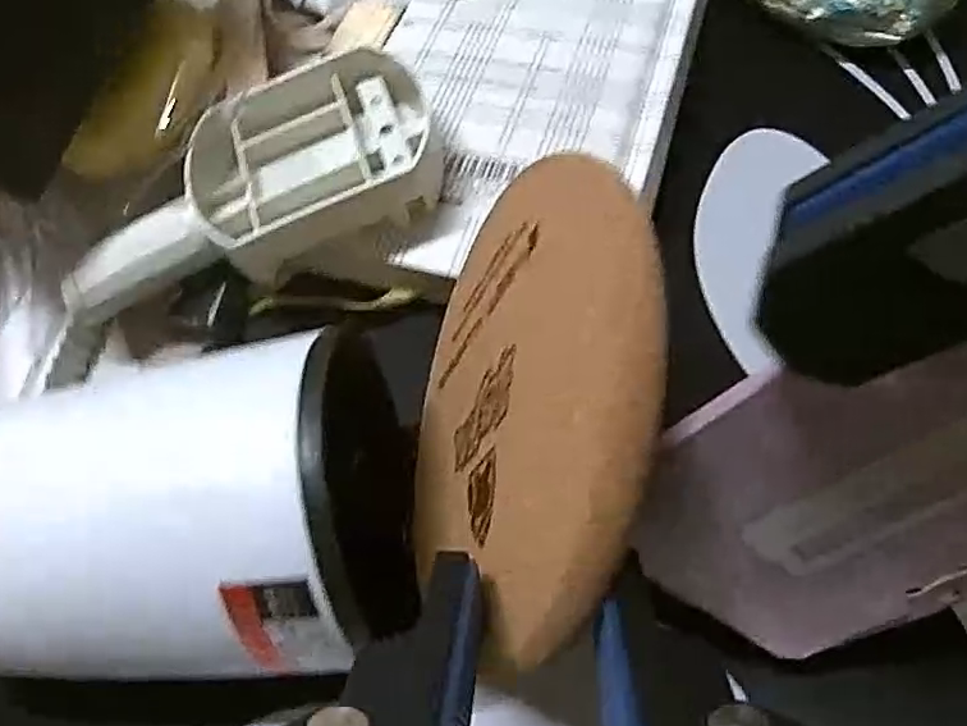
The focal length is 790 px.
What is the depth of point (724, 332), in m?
0.19
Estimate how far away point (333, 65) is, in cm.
18.8
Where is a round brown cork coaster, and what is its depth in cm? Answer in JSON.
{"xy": [548, 368], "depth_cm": 12.2}
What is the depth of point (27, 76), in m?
0.15
